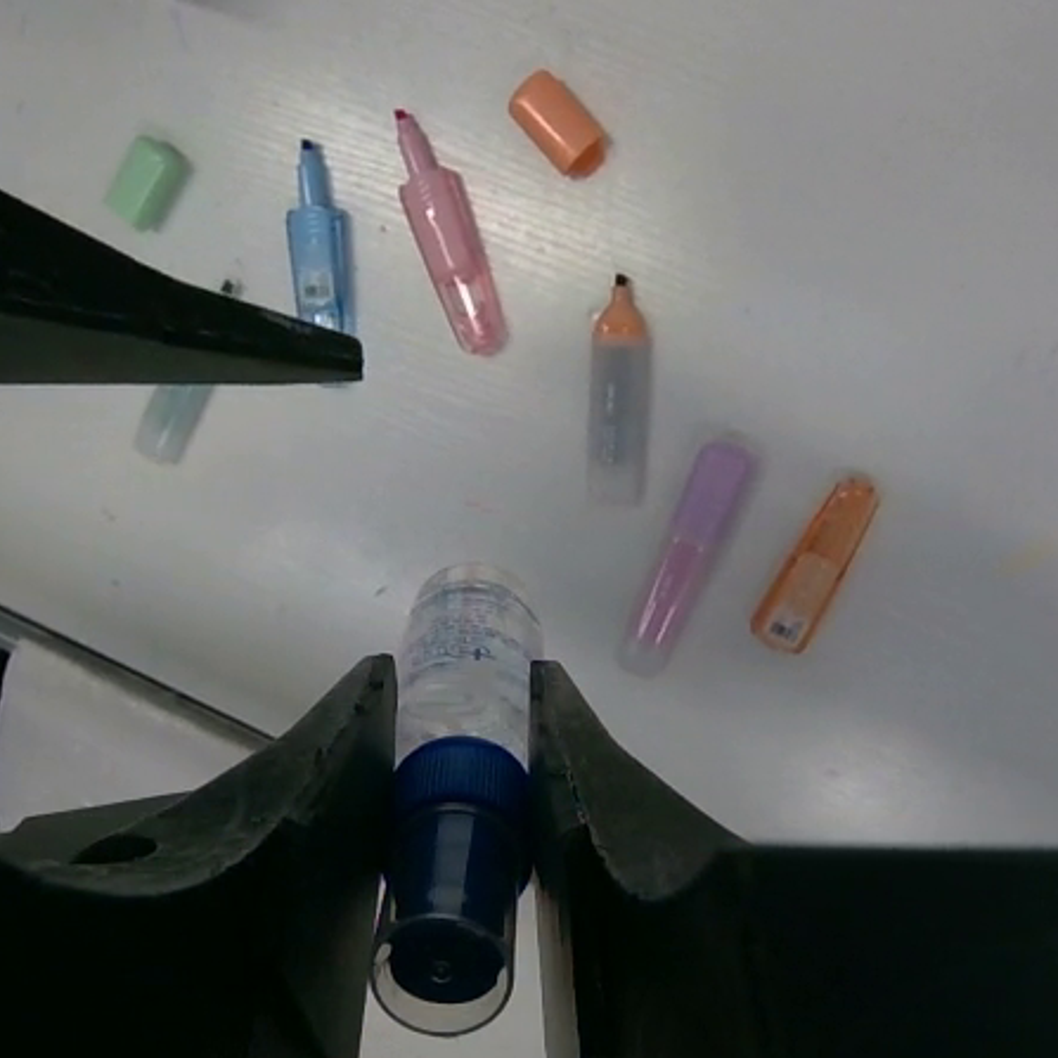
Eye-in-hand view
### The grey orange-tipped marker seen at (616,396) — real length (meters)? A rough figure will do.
0.10 m.

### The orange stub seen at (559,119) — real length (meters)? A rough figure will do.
0.05 m.

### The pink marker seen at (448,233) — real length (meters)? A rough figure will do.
0.12 m.

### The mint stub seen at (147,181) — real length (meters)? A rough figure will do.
0.04 m.

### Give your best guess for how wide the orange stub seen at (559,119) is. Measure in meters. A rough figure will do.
0.03 m.

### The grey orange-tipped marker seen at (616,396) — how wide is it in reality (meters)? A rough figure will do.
0.03 m.

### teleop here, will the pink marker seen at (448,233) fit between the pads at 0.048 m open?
Yes.

